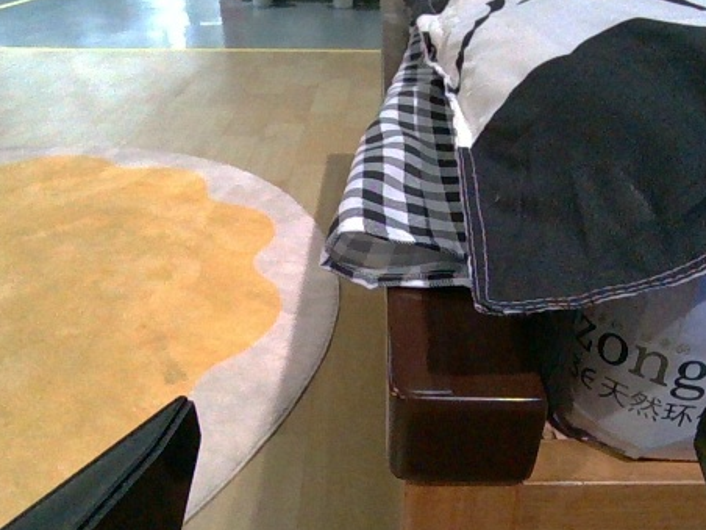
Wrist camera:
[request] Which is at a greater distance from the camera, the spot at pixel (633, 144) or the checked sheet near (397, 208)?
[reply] the checked sheet near (397, 208)
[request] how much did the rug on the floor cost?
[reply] can't tell from the photo
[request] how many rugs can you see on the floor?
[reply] just one
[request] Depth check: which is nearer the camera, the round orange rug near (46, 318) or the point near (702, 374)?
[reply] the point near (702, 374)
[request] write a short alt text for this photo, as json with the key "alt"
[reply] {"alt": "a draped black, white and checked cloth over dark brown furniture, beside a rounded rug on a wood-look floor"}
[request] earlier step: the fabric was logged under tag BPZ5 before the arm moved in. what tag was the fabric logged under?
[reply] it was logged under tag BPZ5.
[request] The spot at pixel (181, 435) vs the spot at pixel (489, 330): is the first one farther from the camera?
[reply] no
